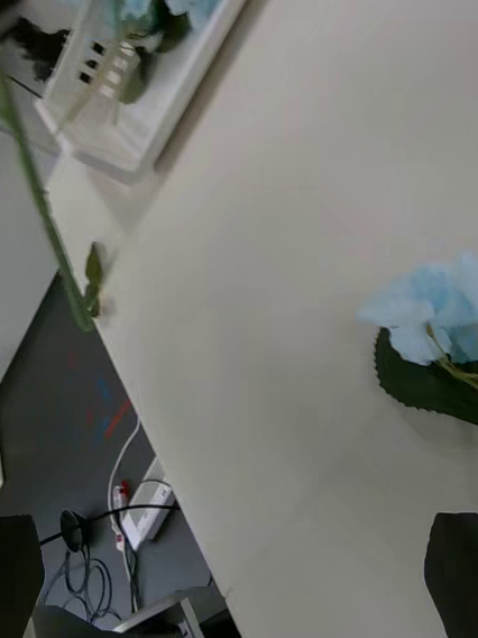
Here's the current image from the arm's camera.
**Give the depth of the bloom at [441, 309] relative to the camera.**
Around 8.6 inches.

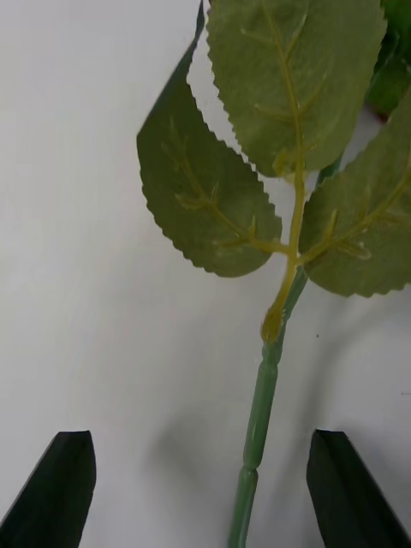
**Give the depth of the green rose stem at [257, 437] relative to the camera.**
Around 4.4 inches.

